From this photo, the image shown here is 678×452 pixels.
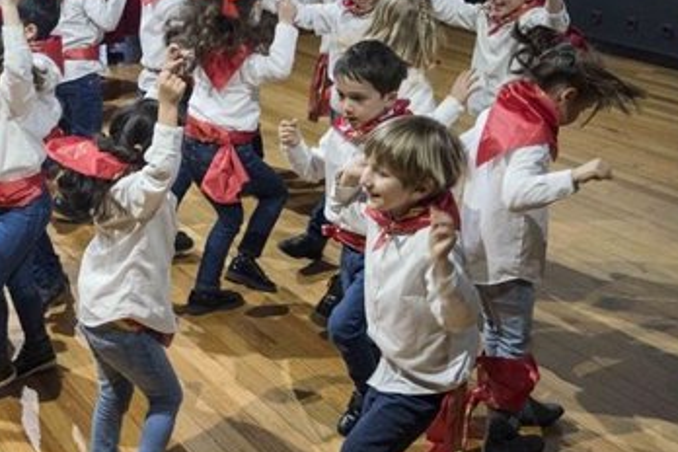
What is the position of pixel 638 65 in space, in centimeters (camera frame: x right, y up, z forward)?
(187, 102, 724)

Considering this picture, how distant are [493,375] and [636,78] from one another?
4.41m

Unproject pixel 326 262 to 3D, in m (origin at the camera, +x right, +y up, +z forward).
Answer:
(-0.05, -0.14, 4.29)

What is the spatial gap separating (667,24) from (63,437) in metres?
5.16

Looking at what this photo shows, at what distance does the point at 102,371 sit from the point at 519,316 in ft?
3.40

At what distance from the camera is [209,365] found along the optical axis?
3.54 m

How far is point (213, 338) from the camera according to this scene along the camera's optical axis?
371cm

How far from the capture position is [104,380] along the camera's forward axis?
2.72 meters

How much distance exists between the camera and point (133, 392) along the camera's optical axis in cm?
306

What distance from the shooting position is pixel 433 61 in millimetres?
3286

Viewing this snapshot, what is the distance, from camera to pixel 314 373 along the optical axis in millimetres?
3500

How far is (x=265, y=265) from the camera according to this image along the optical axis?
424 centimetres

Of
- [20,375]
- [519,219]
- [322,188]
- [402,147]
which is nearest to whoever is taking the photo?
[402,147]

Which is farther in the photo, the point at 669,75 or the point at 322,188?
the point at 669,75

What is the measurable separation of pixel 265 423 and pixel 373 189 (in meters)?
1.22

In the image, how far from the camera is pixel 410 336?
2276mm

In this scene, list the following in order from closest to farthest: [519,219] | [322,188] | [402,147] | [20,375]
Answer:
[402,147] < [519,219] < [20,375] < [322,188]

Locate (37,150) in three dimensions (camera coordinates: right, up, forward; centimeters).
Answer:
(-84, 21, 307)

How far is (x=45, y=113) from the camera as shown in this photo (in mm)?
3195

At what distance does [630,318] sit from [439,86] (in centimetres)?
314

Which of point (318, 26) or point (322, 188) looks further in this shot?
point (322, 188)

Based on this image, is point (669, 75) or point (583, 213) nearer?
point (583, 213)

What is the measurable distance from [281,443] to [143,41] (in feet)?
5.84
